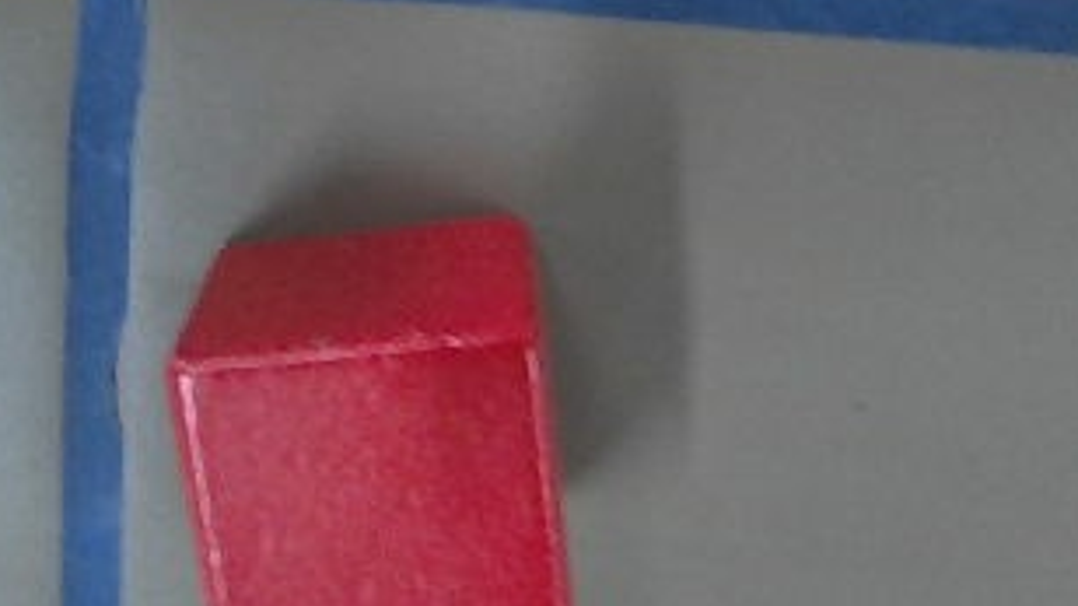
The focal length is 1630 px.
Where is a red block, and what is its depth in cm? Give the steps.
Pixel: (358, 383)
Edges: (186, 476), (551, 436)
Apparent span = √((551 - 186)² + (476 - 436)²) = 367 px
True span ≈ 4.8 cm
Depth = focal length × true span / apparent span = 1630 × 4.8 / 367 = 21.3 cm
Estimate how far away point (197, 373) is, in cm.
20.8
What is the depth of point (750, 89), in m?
0.24
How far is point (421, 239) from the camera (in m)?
0.24
